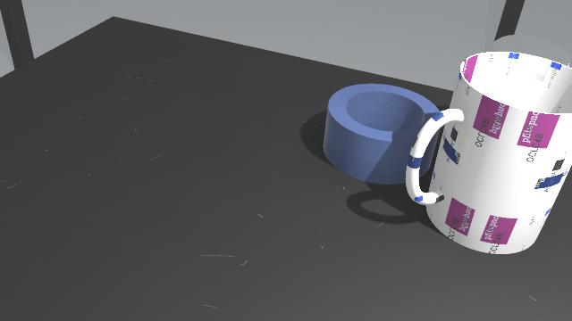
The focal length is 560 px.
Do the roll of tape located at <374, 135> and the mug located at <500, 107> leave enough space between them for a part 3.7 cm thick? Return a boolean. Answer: false
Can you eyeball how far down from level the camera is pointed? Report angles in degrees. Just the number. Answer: 35
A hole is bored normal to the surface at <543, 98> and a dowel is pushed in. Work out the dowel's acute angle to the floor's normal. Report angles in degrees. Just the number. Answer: 90
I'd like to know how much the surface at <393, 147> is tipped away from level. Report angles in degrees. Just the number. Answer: 90
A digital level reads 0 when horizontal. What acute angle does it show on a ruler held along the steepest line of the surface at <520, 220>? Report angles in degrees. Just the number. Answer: 89
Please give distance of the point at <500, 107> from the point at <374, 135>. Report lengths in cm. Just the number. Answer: 13.3
